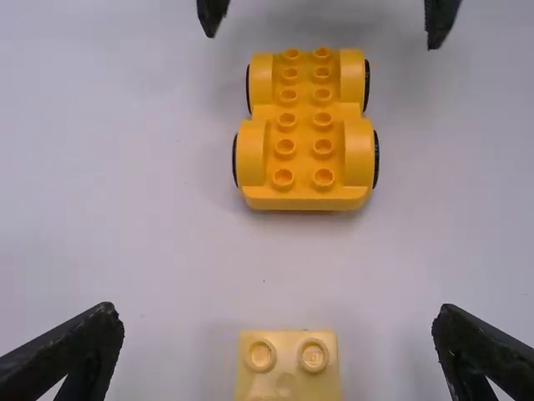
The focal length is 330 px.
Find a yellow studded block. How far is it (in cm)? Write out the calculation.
Location: (282, 365)
Edge pixels: (238, 365), (338, 365)
Span in the image = 338 - 238 = 100 px
True span: about 3.1 cm
Distance from the camera = focal length * true span / span in the image = 330 * 3.1 / 100 = 10.2 cm
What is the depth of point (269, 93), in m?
0.157
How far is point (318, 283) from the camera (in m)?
0.131
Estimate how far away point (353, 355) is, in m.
0.117
